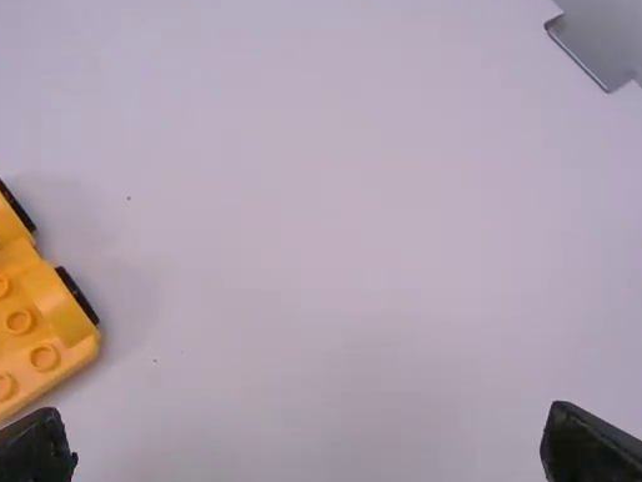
> between the spot at pixel (146, 260) and the spot at pixel (492, 209) which is further from camera
Reply in plain English.
Measured from the camera, the farther of the spot at pixel (146, 260) and the spot at pixel (492, 209) is the spot at pixel (492, 209).
> Which is nearest the camera out of the spot at pixel (110, 190) and the spot at pixel (49, 289)? Reply in plain English.
In this photo, of the spot at pixel (110, 190) and the spot at pixel (49, 289), the one closer to the camera is the spot at pixel (49, 289).
> Which is nearer to the camera, would you say: the spot at pixel (341, 279) or the spot at pixel (407, 151)? Reply in plain English.
Comparing how far the spot at pixel (341, 279) and the spot at pixel (407, 151) are from the camera, the nearer is the spot at pixel (341, 279).
> What's the z-distance of the spot at pixel (104, 181) from the camera? Reply in plain English.
The distance from the camera to the spot at pixel (104, 181) is 8.6 inches.
